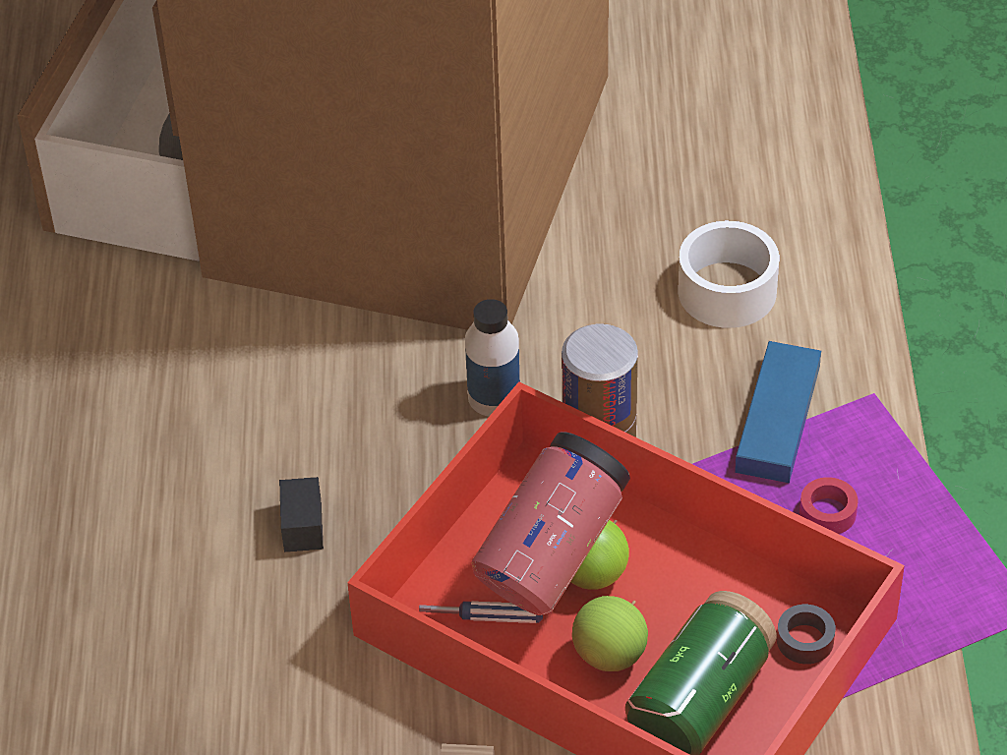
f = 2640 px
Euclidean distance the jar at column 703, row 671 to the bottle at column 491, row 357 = 0.38 meters
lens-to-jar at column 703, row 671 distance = 2.11 meters
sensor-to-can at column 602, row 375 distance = 2.26 meters
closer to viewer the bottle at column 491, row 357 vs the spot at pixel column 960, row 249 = The bottle at column 491, row 357
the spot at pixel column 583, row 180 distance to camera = 2.59 meters
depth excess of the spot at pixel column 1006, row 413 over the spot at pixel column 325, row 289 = 0.77 meters
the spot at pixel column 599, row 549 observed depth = 2.21 meters
